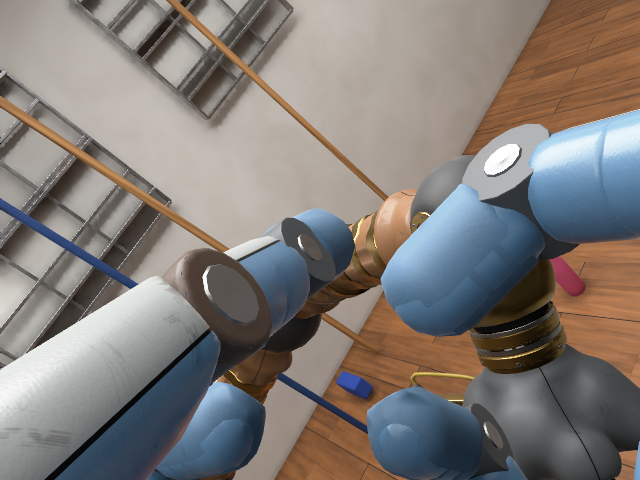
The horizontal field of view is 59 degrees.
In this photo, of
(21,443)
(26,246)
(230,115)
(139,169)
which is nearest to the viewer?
(21,443)

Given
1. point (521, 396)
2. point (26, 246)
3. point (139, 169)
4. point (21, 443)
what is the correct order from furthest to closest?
point (139, 169) → point (26, 246) → point (521, 396) → point (21, 443)

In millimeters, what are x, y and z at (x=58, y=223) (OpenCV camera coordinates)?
(-1176, -74, 2550)

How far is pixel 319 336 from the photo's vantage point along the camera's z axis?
10.572 ft

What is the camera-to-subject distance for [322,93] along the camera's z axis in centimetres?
324.4

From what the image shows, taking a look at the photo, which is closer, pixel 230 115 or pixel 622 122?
pixel 622 122

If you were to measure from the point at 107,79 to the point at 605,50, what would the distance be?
9.094 feet

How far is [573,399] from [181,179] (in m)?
2.65

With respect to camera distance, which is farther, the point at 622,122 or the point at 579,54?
the point at 579,54

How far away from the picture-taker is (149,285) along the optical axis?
9.4 cm

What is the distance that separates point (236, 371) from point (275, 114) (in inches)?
97.94

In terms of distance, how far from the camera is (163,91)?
9.154 feet

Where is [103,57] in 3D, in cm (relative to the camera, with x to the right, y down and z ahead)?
(-101.2, -85.3, 265.1)

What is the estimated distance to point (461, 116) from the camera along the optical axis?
378.1 cm

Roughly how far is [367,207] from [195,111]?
3.798ft

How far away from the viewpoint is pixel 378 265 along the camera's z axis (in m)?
0.46

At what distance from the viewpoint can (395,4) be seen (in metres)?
3.51

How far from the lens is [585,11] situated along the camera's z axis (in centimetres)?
377.0

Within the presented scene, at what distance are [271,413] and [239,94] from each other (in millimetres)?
1716

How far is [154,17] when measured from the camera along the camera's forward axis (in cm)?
277.1

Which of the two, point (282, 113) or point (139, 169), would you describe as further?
point (282, 113)

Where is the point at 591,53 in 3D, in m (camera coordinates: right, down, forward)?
(1.631, -1.121, 3.407)

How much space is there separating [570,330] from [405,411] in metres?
2.38
